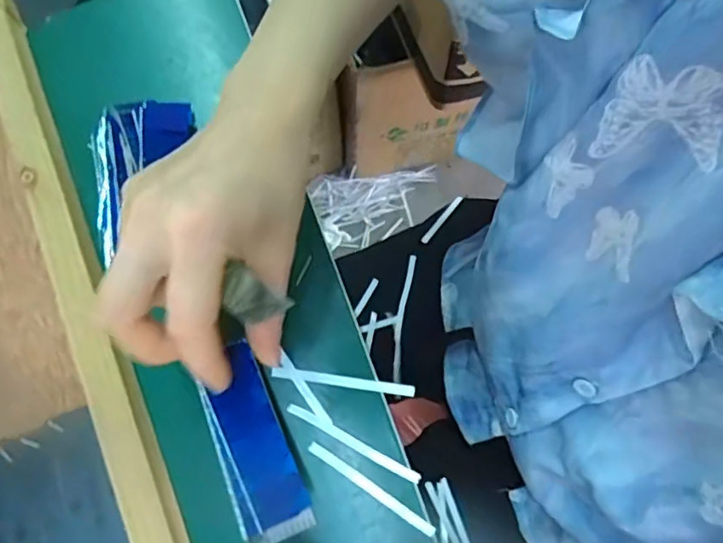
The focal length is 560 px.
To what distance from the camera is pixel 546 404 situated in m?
0.333

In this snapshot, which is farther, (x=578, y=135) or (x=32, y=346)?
(x=32, y=346)

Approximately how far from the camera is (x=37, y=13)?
355mm

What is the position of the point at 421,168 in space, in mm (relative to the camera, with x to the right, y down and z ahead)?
(120, -207, 1122)

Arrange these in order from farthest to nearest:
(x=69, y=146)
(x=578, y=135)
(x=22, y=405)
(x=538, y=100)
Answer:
(x=69, y=146) → (x=22, y=405) → (x=538, y=100) → (x=578, y=135)

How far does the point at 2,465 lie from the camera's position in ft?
0.934

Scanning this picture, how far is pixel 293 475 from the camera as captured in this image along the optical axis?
0.264 metres

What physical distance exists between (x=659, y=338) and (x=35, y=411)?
31.6 cm

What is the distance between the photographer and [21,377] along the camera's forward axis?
295mm

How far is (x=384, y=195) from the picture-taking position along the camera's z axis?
1.113 meters

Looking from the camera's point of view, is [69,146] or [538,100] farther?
[69,146]

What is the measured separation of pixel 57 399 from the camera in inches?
11.51

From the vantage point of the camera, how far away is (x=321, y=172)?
42.35 inches

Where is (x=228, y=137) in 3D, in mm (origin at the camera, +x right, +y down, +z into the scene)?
(-57, -57, 238)

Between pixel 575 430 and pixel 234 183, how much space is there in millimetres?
245

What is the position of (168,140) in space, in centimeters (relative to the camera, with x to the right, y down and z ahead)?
(-11.3, -7.6, 32.6)

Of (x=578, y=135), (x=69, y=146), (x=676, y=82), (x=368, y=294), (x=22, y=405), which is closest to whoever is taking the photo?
(x=676, y=82)

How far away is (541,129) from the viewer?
0.273 meters

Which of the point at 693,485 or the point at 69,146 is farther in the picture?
the point at 69,146

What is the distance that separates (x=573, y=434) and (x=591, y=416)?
18mm

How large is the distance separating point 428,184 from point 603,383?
0.853 meters

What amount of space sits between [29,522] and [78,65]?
263 mm

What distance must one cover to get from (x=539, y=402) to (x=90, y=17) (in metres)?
0.369
